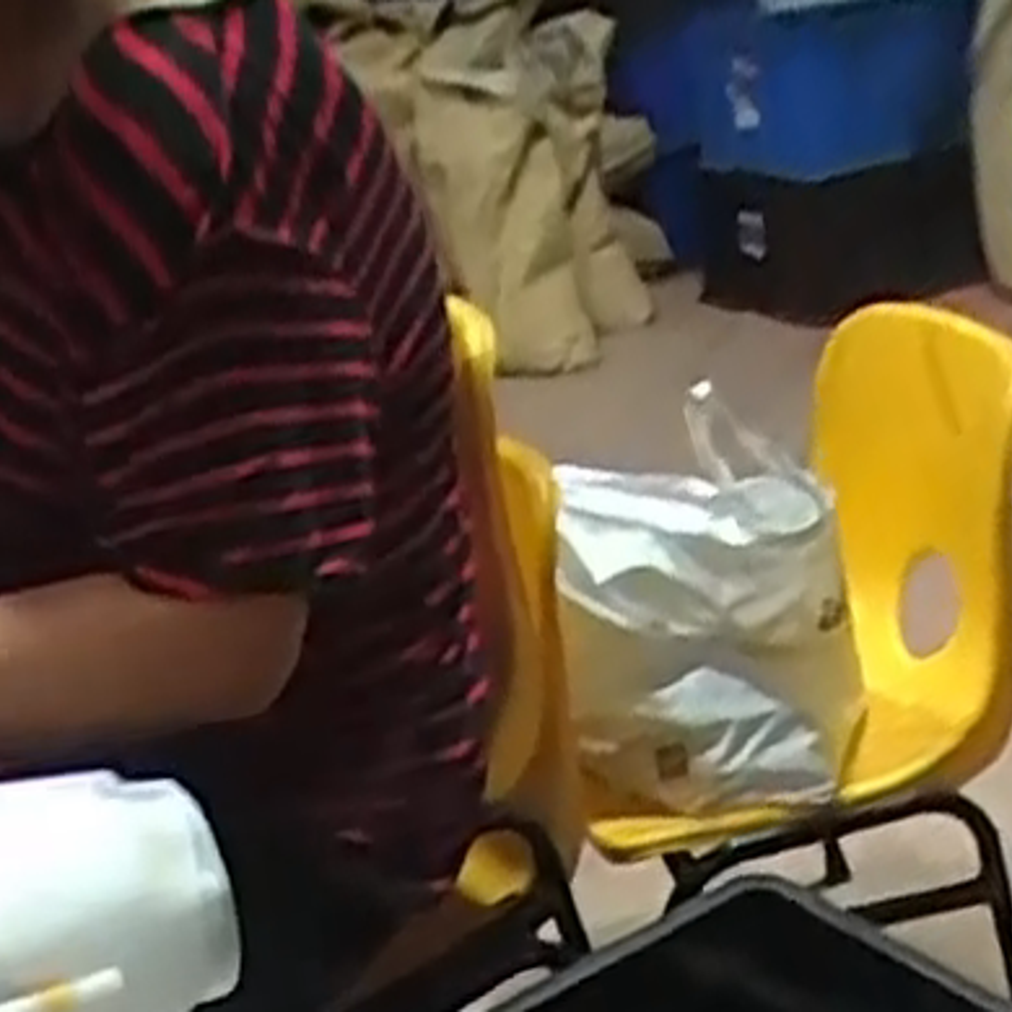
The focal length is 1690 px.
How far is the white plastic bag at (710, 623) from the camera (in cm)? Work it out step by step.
Edge pixels: (707, 379), (707, 814)
True size: about 31.7 cm
Size in pixels = 814 - 379 = 435 px
Depth = focal length * true size / size in pixels = 1690 * 31.7 / 435 = 123.2 cm
